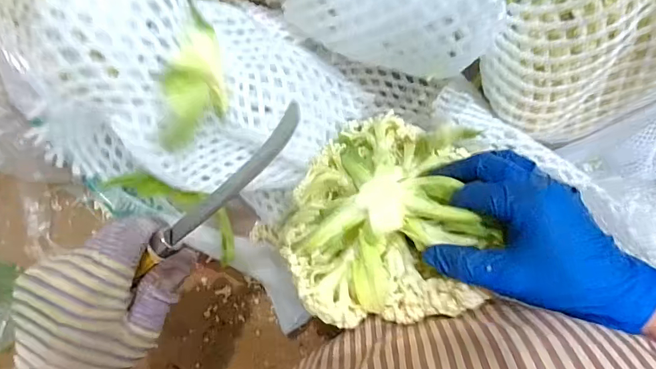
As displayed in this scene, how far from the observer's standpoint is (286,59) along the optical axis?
1.097 ft

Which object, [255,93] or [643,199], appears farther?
[643,199]

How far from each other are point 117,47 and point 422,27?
201 millimetres

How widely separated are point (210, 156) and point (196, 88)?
3.03 inches

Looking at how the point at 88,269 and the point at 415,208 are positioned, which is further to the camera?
the point at 415,208

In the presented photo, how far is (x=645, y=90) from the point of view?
31.8 cm

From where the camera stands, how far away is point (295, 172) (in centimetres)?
37.2

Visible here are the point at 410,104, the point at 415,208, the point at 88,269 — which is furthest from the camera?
the point at 410,104

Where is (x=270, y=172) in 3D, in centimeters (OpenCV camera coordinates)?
(-5.2, -1.1, 36.9)

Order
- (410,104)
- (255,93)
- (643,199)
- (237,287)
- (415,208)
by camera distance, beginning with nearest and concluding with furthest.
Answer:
(415,208)
(255,93)
(410,104)
(237,287)
(643,199)

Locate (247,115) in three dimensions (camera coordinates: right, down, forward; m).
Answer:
(-0.066, -0.056, 0.331)

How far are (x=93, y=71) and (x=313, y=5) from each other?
0.157 metres

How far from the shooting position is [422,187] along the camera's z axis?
0.296m

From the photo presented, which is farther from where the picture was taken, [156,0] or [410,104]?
[410,104]

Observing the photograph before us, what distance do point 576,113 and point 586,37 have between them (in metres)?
0.075

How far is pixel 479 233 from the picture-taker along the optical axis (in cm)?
26.7

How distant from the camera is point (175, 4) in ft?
0.980

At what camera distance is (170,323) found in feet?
1.425

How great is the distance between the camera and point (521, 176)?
10.16 inches

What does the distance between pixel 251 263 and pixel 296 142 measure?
127mm

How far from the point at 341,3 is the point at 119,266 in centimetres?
22.2

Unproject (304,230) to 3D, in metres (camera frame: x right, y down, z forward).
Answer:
(-0.020, 0.038, 0.336)

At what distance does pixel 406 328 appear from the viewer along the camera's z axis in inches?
11.69
